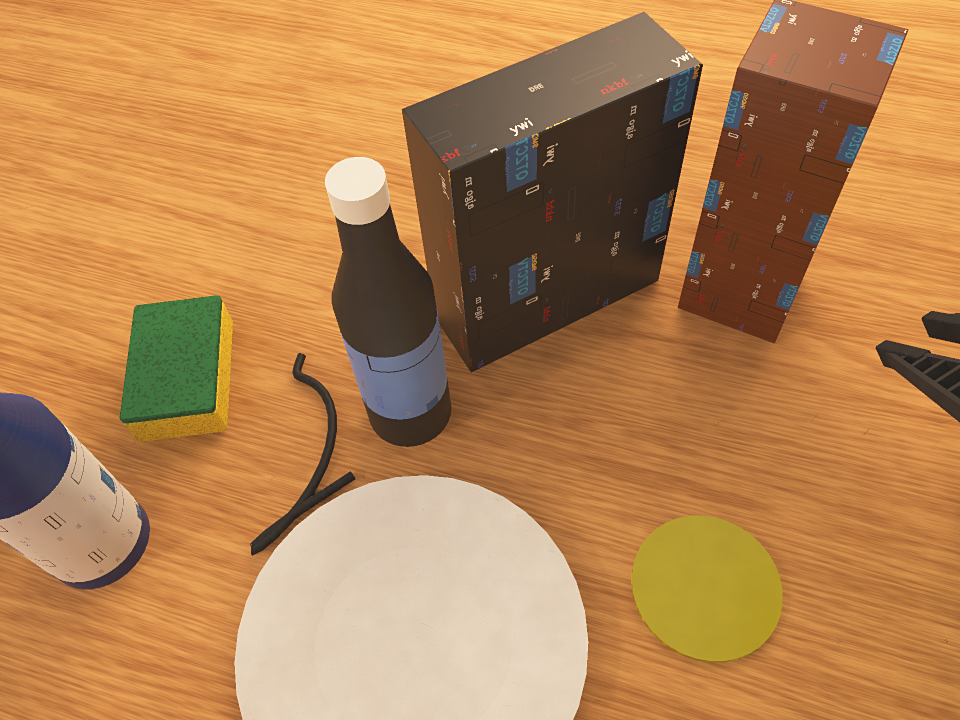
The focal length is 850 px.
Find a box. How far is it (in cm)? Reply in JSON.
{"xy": [551, 184], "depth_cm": 50.6}
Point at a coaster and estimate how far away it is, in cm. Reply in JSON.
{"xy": [706, 589], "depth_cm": 52.7}
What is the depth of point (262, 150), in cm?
76.5
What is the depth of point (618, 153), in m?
0.52
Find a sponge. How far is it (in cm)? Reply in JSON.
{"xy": [178, 369], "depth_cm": 59.9}
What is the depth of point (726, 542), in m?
0.54
